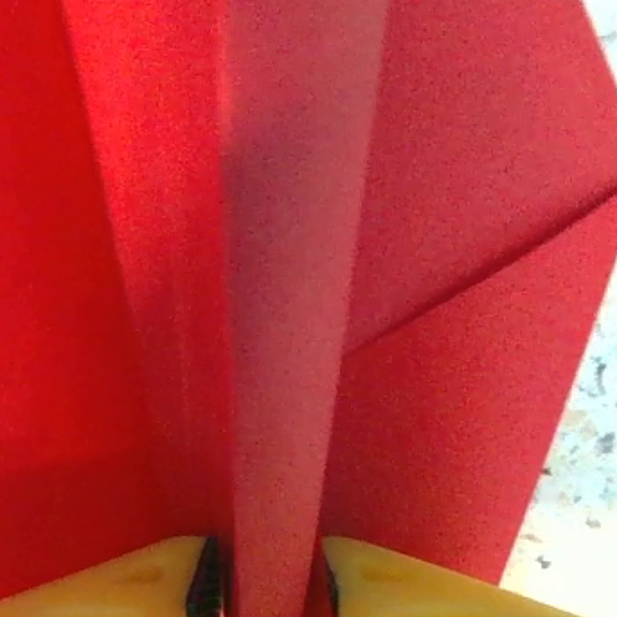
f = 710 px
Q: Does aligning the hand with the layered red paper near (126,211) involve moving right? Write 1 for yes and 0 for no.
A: 0
